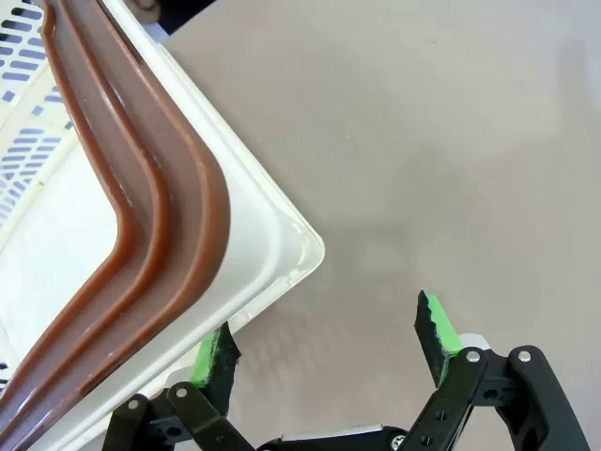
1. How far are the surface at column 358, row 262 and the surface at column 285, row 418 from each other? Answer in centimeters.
13.4 cm
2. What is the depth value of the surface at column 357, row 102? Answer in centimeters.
24.9 cm
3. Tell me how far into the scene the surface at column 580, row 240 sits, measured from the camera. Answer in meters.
0.213 m
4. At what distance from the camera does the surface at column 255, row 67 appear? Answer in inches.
10.4 in
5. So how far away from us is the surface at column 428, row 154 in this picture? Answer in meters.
0.238 m
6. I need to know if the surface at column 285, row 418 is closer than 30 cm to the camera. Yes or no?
Yes
